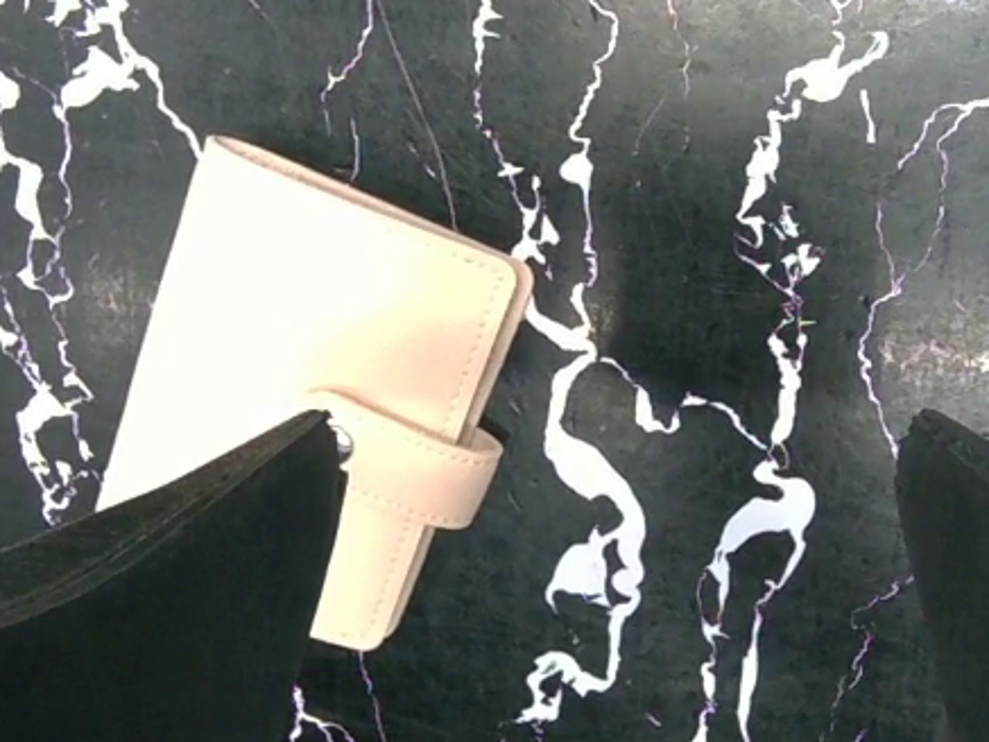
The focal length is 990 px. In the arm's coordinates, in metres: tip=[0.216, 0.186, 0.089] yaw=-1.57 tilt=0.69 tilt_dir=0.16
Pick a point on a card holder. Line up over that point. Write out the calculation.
Card holder: at (336, 308)
Going straight down, the gripper lands at: (658, 324)
Gap right in the picture ≈ -0.069 m
Gap up in the picture ≈ 0.005 m
Picture right, in the arm's axes = (cos(yaw), sin(yaw)) = (cos(-1.57), sin(-1.57)) = (0.001, -1.000)
Picture up, in the arm's axes = (-sin(yaw), cos(yaw)) = (1.000, 0.001)
Move = gap right * picture right + gap up * picture up = -0.069 * (0.001, -1.000) + 0.005 * (1.000, 0.001) = (0.005, 0.069) m
Target = tip + move = (0.216, 0.186) + (0.005, 0.069) = (0.221, 0.255) m
Distance to move = sqrt(0.005^2 + 0.069^2) = 0.069 m
Already lined up (within 0.02 m)? 0.069 >= 0.02, so no
